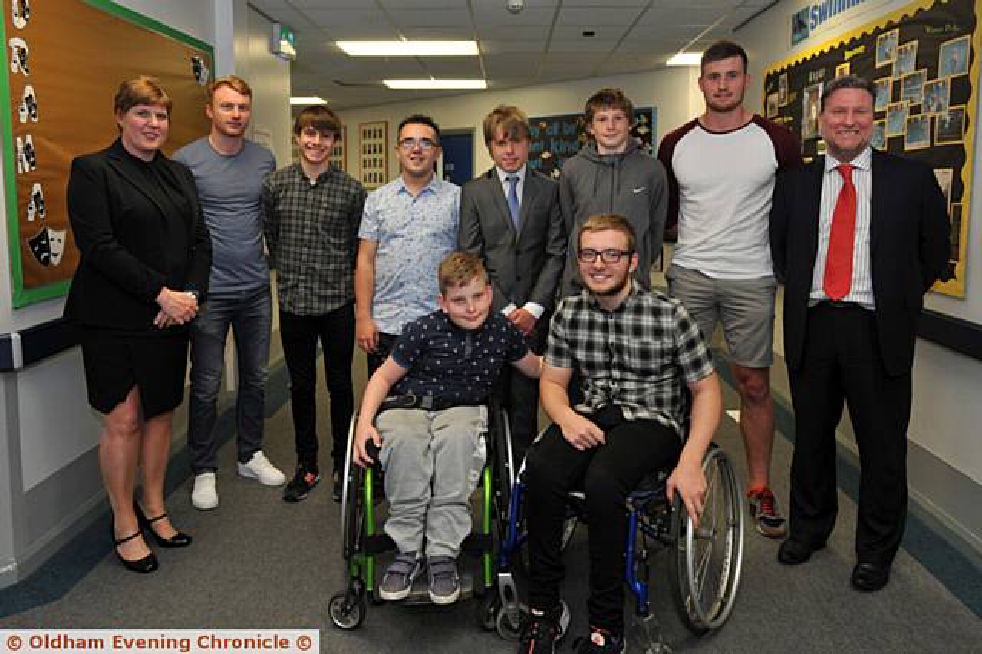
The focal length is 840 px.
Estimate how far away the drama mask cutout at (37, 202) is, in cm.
273.4
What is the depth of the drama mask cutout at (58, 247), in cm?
286.9
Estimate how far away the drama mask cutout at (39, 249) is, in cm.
277.0
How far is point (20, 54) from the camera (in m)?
2.631
